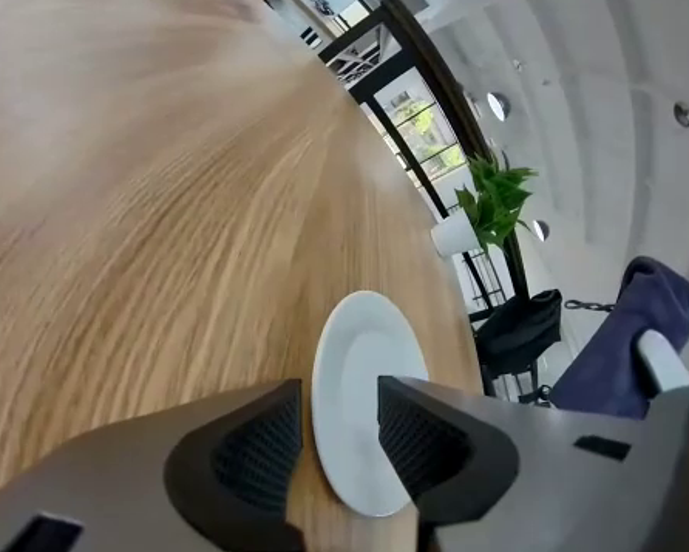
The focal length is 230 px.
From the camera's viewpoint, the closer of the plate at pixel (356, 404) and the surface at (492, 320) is the plate at pixel (356, 404).
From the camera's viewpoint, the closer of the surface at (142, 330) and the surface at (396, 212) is the surface at (142, 330).
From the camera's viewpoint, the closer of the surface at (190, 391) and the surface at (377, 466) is the surface at (190, 391).
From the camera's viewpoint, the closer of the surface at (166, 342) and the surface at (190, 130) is the surface at (166, 342).
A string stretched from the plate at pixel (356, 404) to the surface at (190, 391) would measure 9.7 centimetres.
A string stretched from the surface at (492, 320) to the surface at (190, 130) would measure 130.4 centimetres.
